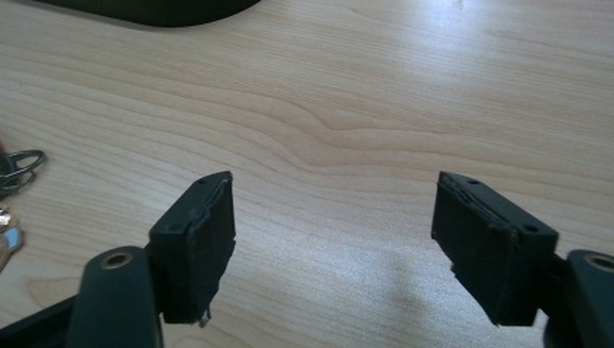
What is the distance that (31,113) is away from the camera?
7.70 inches

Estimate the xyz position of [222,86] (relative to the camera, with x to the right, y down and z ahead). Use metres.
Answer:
(-0.052, -0.055, 0.195)

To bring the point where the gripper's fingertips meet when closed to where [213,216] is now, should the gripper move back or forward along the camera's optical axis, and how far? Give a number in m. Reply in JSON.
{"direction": "back", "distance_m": 0.032}

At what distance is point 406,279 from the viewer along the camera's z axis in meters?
0.13

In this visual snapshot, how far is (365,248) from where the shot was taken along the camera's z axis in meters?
0.14

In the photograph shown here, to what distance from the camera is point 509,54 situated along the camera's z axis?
7.58 inches

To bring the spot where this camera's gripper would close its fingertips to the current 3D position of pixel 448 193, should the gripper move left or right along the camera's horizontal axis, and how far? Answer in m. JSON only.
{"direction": "right", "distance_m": 0.033}

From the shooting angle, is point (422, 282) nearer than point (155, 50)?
Yes

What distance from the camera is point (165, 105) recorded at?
0.624 ft

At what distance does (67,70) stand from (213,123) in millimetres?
125

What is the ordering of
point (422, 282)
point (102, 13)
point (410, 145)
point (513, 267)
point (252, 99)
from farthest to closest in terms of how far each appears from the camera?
point (102, 13), point (252, 99), point (410, 145), point (422, 282), point (513, 267)

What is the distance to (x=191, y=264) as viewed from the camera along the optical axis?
68 millimetres

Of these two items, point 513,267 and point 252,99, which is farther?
point 252,99

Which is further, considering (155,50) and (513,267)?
(155,50)

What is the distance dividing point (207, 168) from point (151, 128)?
4.8cm

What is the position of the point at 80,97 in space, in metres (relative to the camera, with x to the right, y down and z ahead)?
(-0.144, -0.049, 0.200)

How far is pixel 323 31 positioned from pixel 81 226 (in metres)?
0.18

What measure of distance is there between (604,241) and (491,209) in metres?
0.10

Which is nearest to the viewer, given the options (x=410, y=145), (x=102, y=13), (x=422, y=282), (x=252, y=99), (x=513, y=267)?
(x=513, y=267)

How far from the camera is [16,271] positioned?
0.467 feet

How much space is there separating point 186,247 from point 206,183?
2.9 cm

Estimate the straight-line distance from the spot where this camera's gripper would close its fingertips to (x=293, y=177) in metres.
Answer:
0.05

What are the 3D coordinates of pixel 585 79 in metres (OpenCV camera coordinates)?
(0.161, -0.055, 0.179)

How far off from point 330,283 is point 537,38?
202 mm

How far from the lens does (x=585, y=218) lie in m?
0.14

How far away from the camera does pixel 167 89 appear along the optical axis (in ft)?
0.65

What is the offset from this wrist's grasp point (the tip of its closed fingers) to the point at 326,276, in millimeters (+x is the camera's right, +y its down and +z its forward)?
(0, 34, 20)
